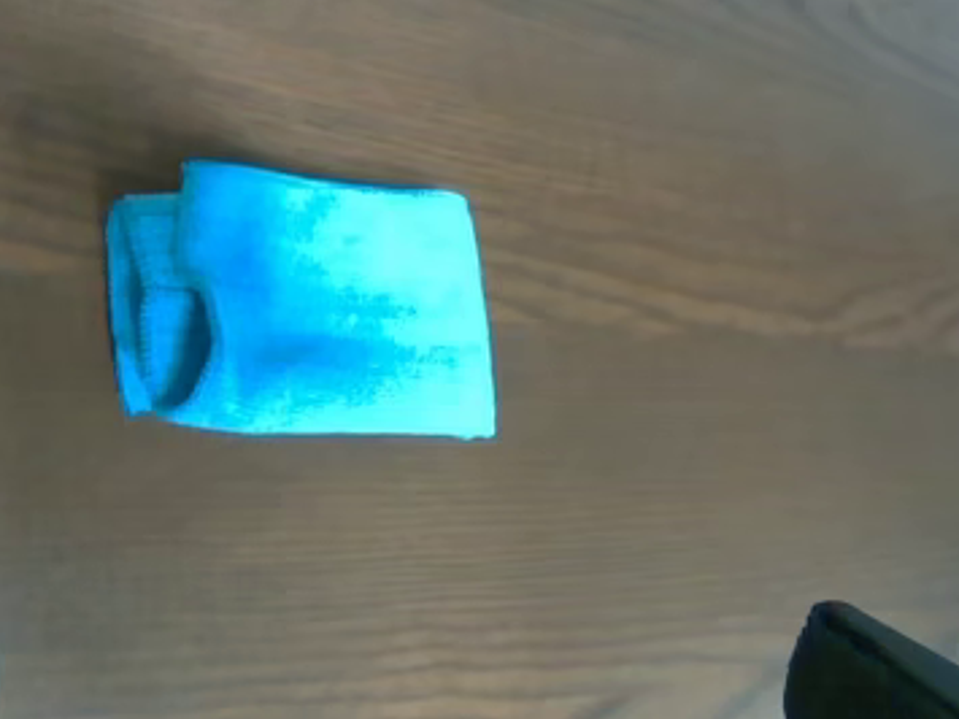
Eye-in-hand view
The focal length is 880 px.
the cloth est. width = 10.4 centimetres
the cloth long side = 15.8 centimetres
